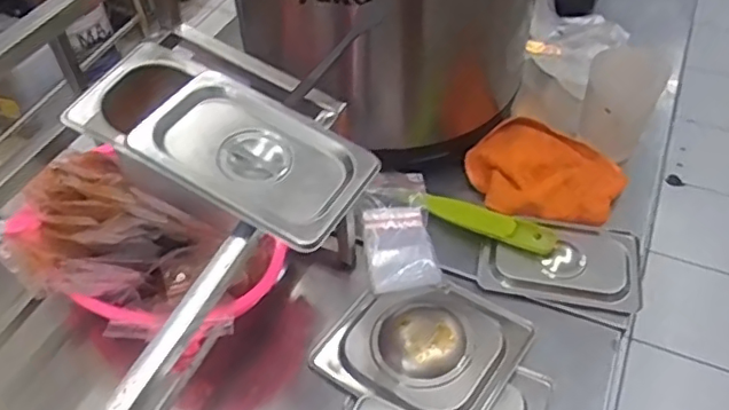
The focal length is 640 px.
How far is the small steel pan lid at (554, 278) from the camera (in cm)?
70.4
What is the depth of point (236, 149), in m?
0.486
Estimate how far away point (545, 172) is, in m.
0.752
